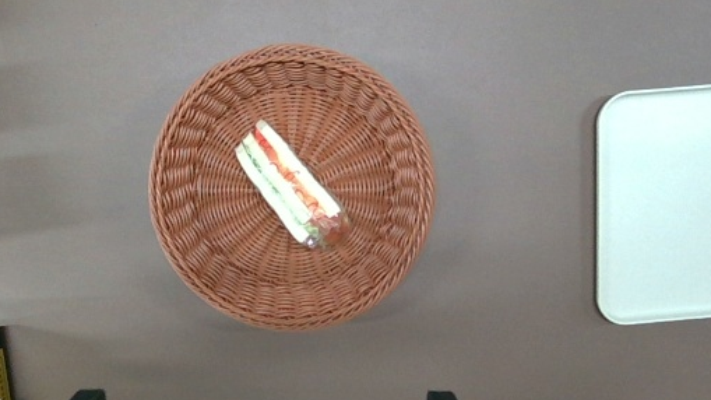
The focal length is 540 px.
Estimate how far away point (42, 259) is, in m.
0.62
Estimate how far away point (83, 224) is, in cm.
61.6
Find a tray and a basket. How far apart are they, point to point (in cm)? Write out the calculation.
Tray: pixel (678, 204), depth ≈ 61.1 cm
Basket: pixel (196, 232), depth ≈ 60.1 cm
Offset in the image plane ≈ 54.5 cm
Depth offset = 61.1 − 60.1 = 1.0 cm
Straight-line distance = √(offset in the image plane² + depth offset²) = √(54.5² + 1.0²) = 54.5 cm
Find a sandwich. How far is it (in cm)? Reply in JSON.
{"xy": [291, 183], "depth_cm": 51.3}
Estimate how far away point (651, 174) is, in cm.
60.6
